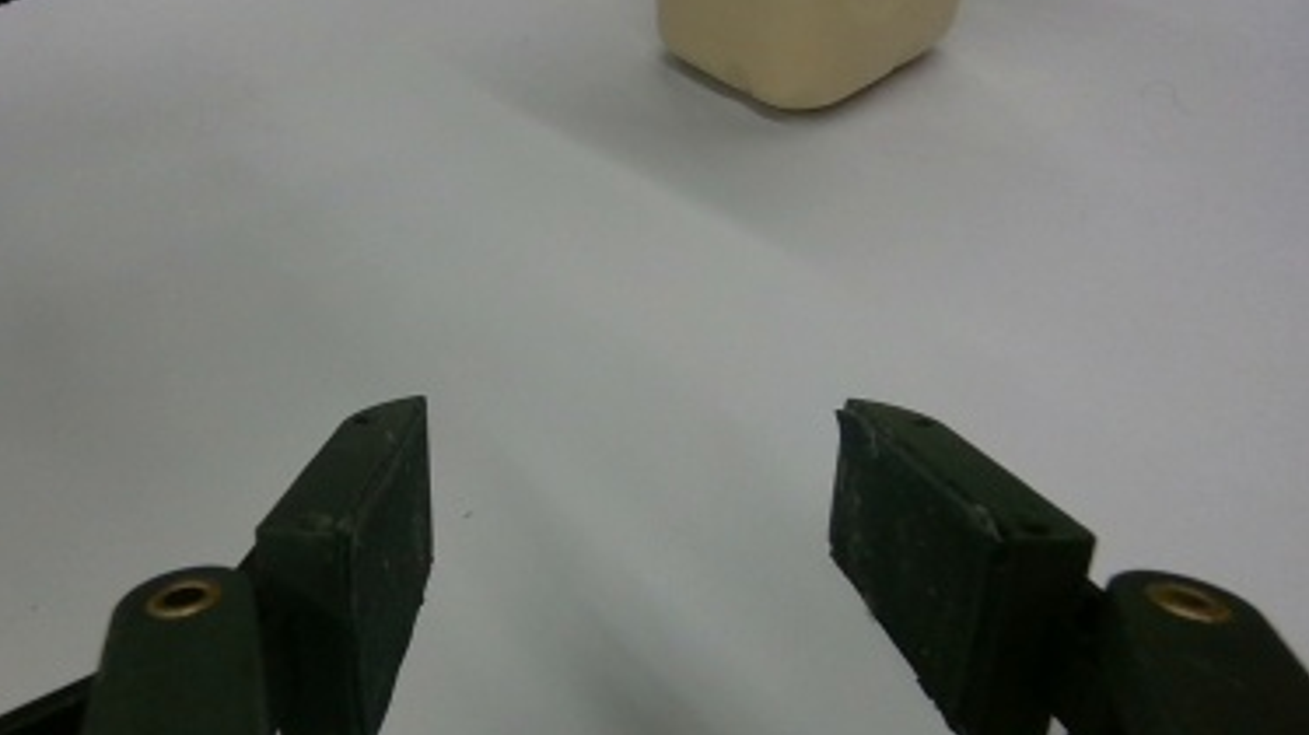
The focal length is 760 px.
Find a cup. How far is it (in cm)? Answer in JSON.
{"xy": [806, 40], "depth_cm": 22.0}
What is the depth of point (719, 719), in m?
0.14
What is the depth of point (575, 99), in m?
0.27
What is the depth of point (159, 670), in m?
0.06
